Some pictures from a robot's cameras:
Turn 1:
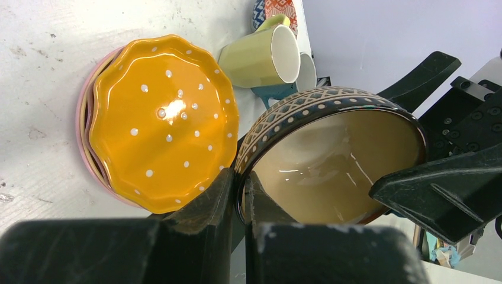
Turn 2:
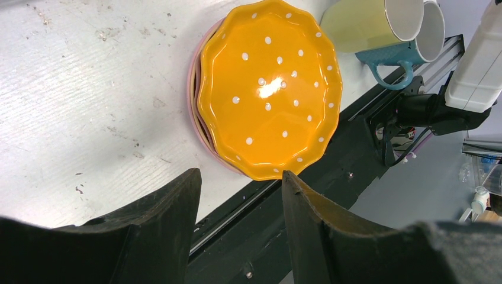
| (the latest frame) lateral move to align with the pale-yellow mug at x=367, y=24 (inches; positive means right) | +5.7 |
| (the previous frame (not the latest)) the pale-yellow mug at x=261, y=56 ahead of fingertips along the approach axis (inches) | 9.2 |
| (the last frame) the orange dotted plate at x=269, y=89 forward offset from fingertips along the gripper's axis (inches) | 6.0 |
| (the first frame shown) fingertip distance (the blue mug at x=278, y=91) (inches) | 12.5 |
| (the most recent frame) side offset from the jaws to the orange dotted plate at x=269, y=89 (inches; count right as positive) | +1.0 |
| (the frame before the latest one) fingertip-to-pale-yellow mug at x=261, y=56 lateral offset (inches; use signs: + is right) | +0.7 |
